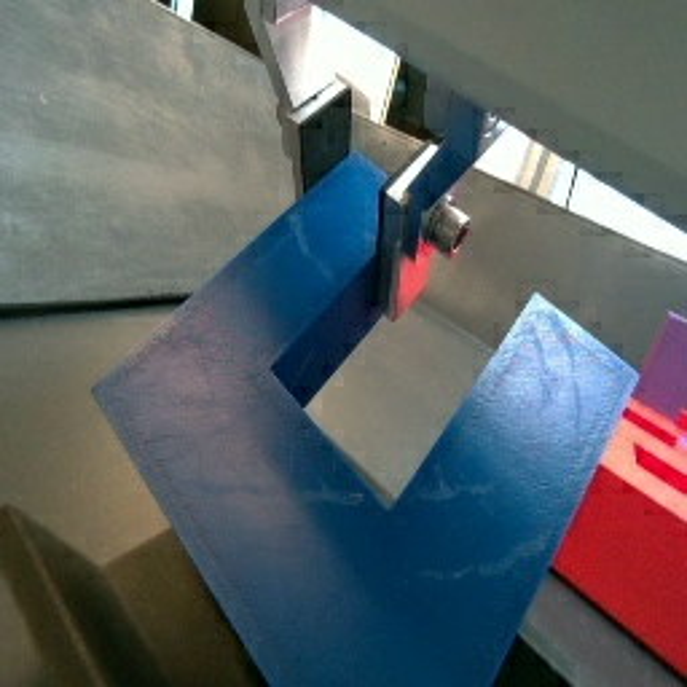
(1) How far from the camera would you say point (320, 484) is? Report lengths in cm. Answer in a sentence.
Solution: Point (320, 484) lies at roughly 9 cm from the camera.
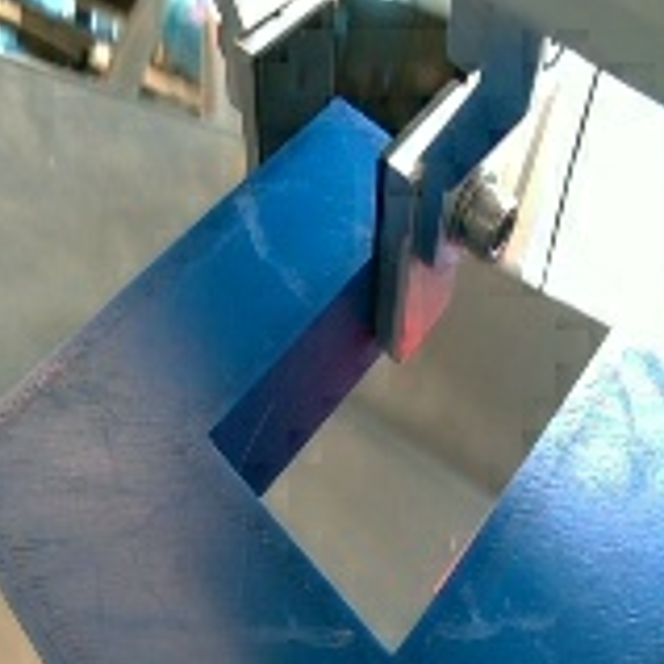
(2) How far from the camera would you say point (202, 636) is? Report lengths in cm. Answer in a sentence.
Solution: Point (202, 636) lies at roughly 13 cm from the camera.
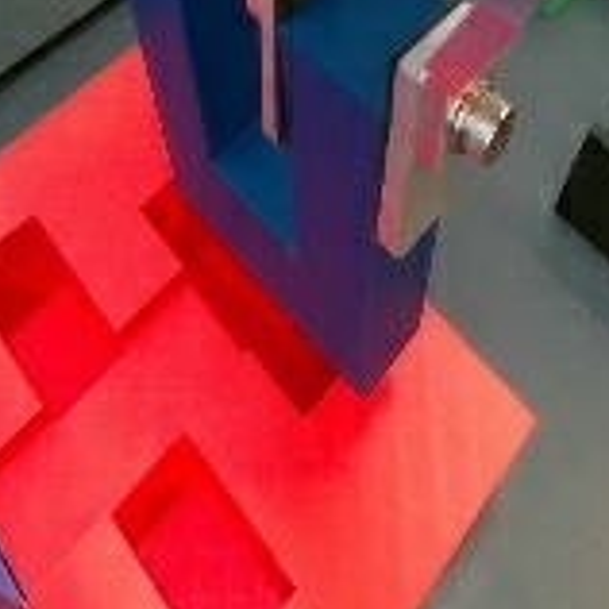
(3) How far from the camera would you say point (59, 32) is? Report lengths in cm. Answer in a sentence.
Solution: Point (59, 32) lies at roughly 38 cm from the camera.
